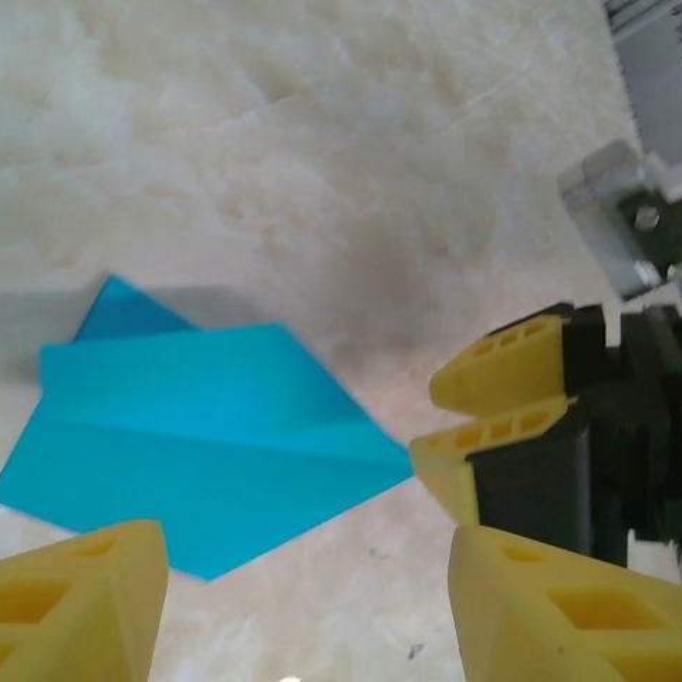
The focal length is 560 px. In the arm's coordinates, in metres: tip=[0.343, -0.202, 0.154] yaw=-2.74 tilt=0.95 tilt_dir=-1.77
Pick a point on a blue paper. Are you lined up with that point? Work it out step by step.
Blue paper: pixel (220, 434)
Where the gripper would land if it went straight down: (65, 523)
Offset right in the picture ≈ 0.056 m
Offset up in the picture ≈ 0.036 m
Picture right, in the arm's axes = (cos(yaw), sin(yaw)) = (cos(-2.74), sin(-2.74)) = (-0.920, -0.391)
Picture up, in the arm's axes = (-sin(yaw), cos(yaw)) = (0.391, -0.920)
Move = offset right * picture right + offset up * picture up = 0.056 * (-0.920, -0.391) + 0.036 * (0.391, -0.920) = (-0.037, -0.055) m
Goal = tip + move = (0.343, -0.202) + (-0.037, -0.055) = (0.306, -0.257) m
Length of the move = sqrt((-0.037)^2 + (-0.055)^2) = 0.066 m
Lined up (within 0.02 m)? 0.066 >= 0.02, so no
